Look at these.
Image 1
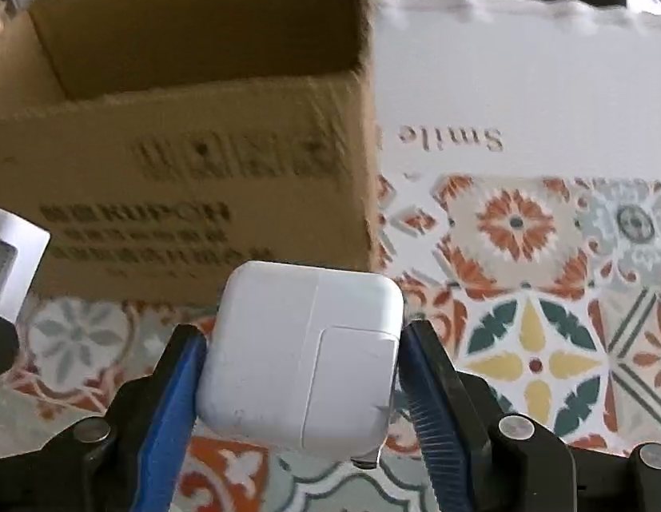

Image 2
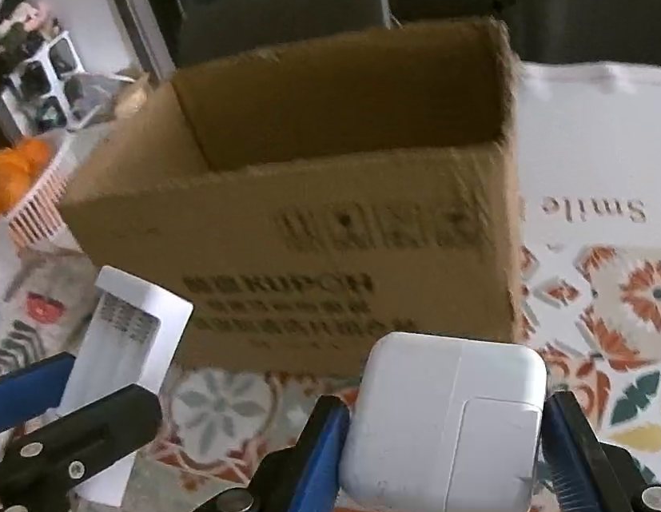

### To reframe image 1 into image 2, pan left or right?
left

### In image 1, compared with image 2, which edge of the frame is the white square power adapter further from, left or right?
right

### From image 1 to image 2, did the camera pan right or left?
left

